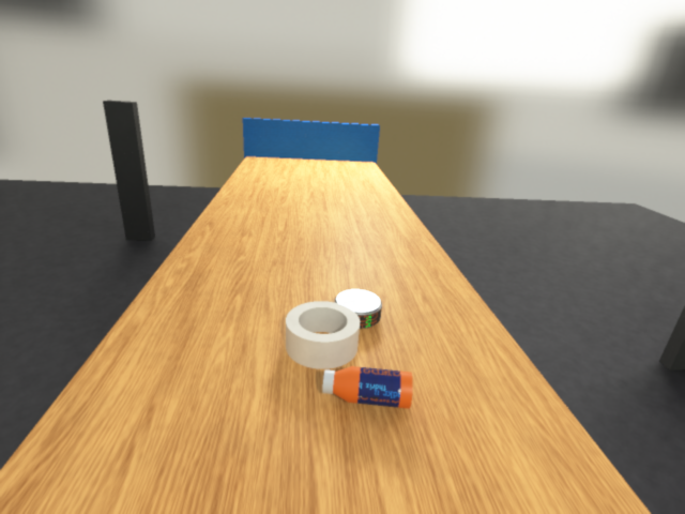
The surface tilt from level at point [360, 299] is 0°.
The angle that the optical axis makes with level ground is 24°.
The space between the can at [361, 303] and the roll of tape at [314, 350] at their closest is 0.8cm.
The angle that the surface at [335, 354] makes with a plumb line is 0°.
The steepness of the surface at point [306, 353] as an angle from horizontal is 90°.
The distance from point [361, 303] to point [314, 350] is 15.4cm.
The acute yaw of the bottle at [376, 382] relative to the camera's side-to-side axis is 5°.
